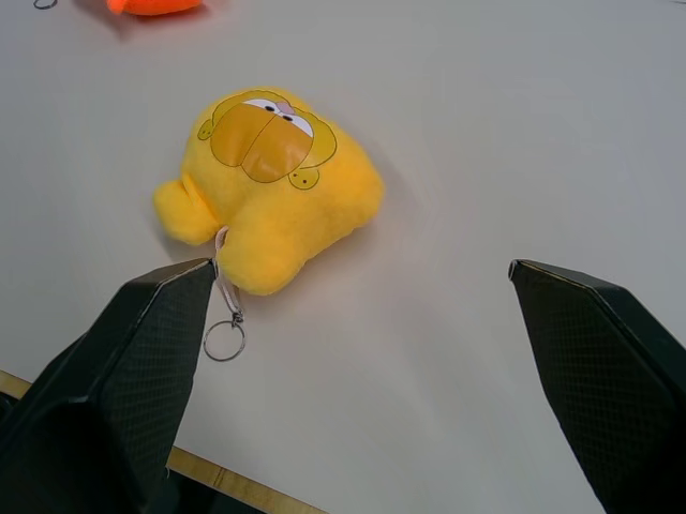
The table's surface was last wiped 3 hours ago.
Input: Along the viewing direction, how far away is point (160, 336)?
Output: Roughly 7.0 centimeters.
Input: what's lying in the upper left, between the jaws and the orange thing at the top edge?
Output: a yellow plush keychain
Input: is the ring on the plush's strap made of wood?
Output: no, it's metal
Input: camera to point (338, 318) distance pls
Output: Roughly 23.0 centimeters.
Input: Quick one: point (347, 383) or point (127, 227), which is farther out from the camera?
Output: Point (127, 227).
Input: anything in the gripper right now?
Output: no, it's empty
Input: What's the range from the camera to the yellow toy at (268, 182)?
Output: Roughly 20.5 centimeters.
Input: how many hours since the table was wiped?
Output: The table was wiped 3 hours ago.
